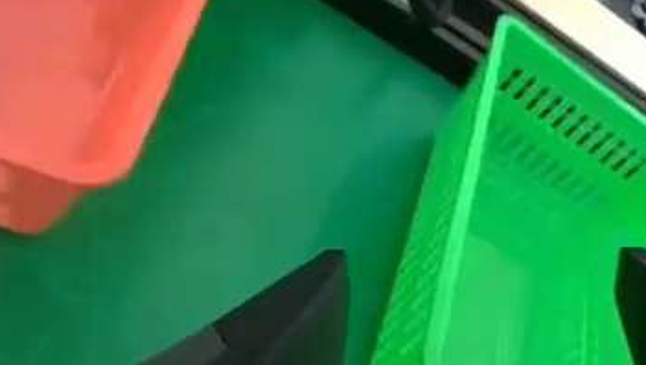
the green basket @ x=560, y=277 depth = 9.4 inches
nearest to cam (the surface at x=221, y=286|the surface at x=321, y=80) = the surface at x=221, y=286
the surface at x=124, y=187 depth (from camera) = 7.0 inches
depth to the surface at x=435, y=294 = 6.0 inches
camera range to the surface at x=433, y=187 = 8.3 inches
distance camera to the surface at x=116, y=340 = 6.2 inches
range to the surface at x=562, y=98 = 9.0 inches
